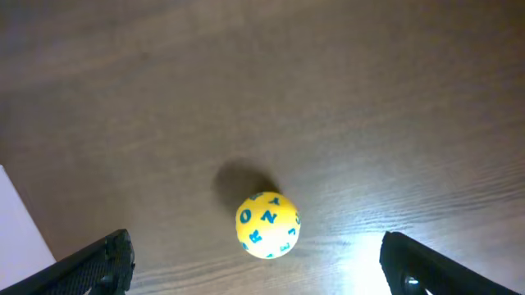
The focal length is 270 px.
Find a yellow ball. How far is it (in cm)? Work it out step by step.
Position in the image: (268, 220)
Opposite edges: (268, 192), (268, 258)
Size in pixels = 258 − 192 = 66 px
Actual size ≈ 6.2 cm
Depth = focal length × actual size / size in pixels = 270 × 6.2 / 66 = 25.4 cm
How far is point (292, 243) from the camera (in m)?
0.254
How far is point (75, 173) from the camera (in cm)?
30.0
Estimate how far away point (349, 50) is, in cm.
29.3
